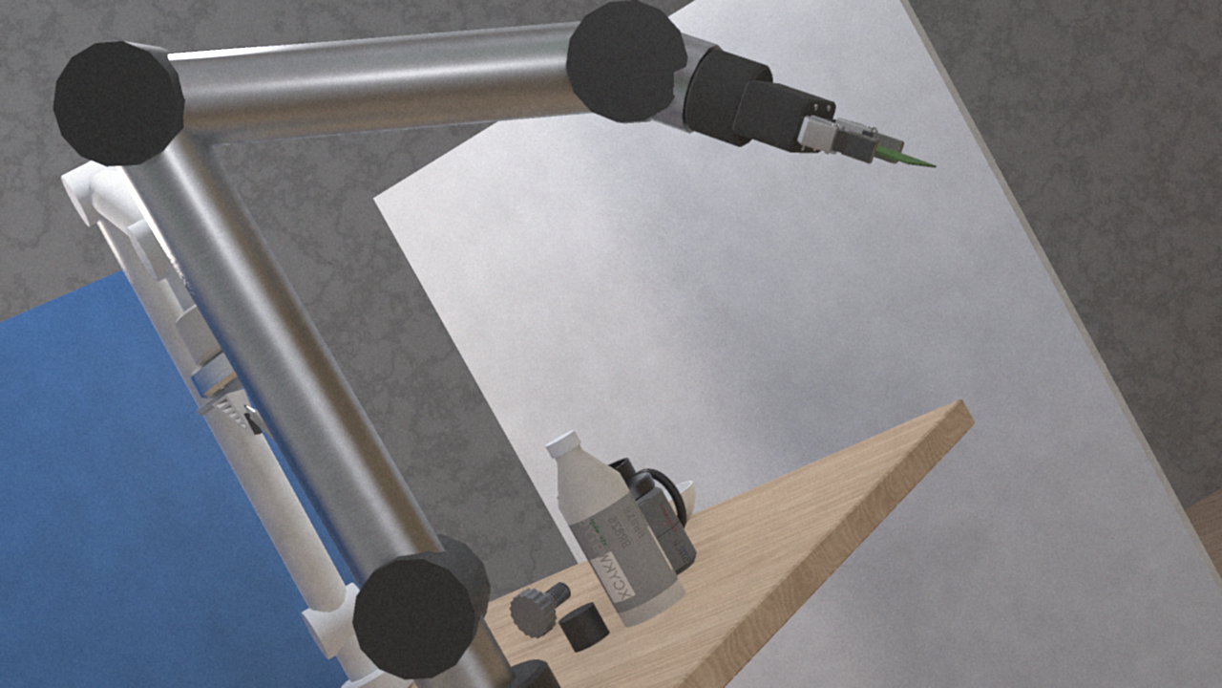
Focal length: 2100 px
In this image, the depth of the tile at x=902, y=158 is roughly 1.7 m.
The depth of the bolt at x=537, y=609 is 2.1 m.
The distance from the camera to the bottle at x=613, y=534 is 1.9 m.
